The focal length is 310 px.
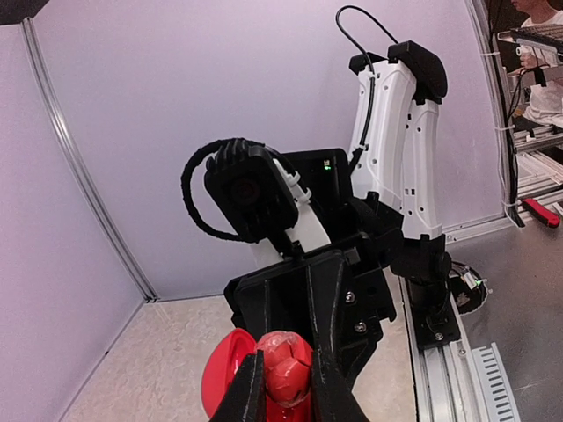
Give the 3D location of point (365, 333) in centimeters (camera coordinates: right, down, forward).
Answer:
(4.6, 6.8, 16.0)

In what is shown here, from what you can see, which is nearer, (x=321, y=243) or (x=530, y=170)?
(x=321, y=243)

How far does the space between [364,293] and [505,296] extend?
1.340ft

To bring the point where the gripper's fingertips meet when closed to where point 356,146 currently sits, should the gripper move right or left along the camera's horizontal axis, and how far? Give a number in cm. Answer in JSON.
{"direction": "right", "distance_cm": 8.2}

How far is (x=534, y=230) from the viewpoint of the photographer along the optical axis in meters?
0.50

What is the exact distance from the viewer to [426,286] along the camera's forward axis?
1.415ft

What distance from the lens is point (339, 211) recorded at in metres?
0.27

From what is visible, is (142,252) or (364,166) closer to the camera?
(364,166)

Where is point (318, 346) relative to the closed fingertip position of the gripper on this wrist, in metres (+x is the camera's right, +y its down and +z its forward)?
(0.014, 0.006, 0.028)

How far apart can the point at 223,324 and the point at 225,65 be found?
0.55 meters

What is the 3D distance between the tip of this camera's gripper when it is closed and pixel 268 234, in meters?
0.08

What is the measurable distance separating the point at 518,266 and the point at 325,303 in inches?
20.37

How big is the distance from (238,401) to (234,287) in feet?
0.45

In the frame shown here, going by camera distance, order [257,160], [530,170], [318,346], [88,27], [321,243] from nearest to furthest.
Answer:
[318,346]
[257,160]
[321,243]
[88,27]
[530,170]

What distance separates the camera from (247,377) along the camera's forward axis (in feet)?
0.25

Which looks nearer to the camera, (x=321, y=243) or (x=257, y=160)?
(x=257, y=160)

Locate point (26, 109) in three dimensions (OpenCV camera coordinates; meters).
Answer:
(-0.678, -0.271, 0.596)

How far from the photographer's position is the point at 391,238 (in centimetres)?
30.1

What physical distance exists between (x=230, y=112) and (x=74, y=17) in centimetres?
53.0

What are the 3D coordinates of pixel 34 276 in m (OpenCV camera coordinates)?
(-0.581, 0.152, 0.557)

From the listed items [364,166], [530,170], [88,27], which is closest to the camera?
[364,166]

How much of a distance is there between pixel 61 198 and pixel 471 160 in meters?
1.00

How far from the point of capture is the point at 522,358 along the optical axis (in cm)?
30.4

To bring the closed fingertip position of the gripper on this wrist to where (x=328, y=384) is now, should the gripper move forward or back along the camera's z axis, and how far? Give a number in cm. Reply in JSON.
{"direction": "back", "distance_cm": 2.3}

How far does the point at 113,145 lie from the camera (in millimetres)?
711

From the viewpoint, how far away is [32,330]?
1.671 ft

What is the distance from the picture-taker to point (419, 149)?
0.38 meters
